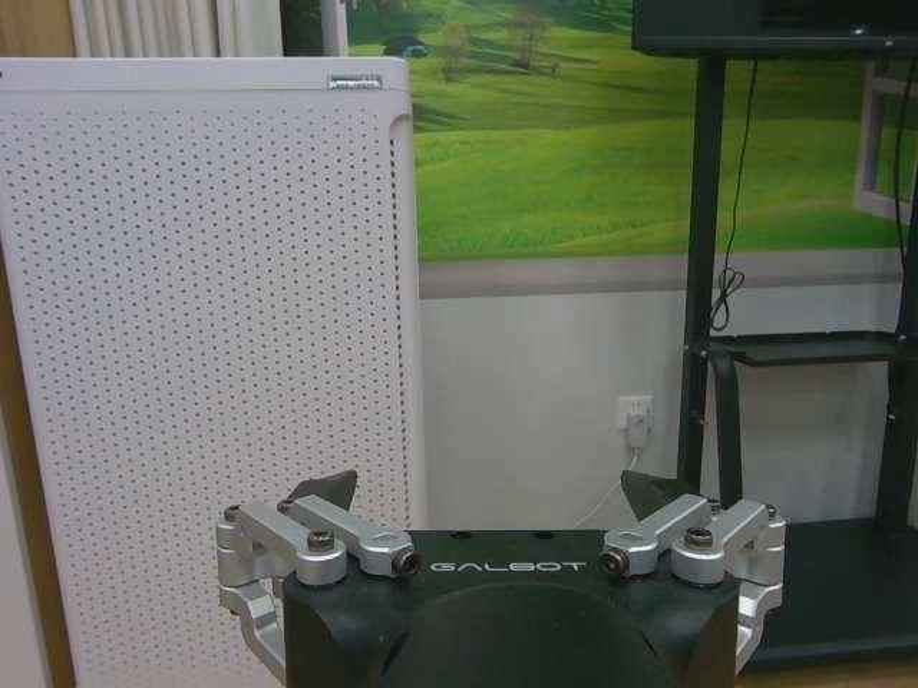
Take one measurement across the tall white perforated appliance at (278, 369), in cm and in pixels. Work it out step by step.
True span ≈ 55.0 cm
Edge pixels: (25, 375), (421, 366)
Apparent span = √((421 - 25)² + (375 - 366)²) = 396 px
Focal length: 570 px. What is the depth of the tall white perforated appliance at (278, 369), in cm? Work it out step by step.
Depth = focal length · true span / apparent span = 570 · 55.0 / 396 = 79.2 cm
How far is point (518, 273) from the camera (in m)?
1.320
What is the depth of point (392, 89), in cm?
73.8
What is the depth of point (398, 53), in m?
1.185
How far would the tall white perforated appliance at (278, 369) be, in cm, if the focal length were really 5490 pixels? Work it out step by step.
Depth = focal length · true span / apparent span = 5490 · 55.0 / 396 = 762.5 cm
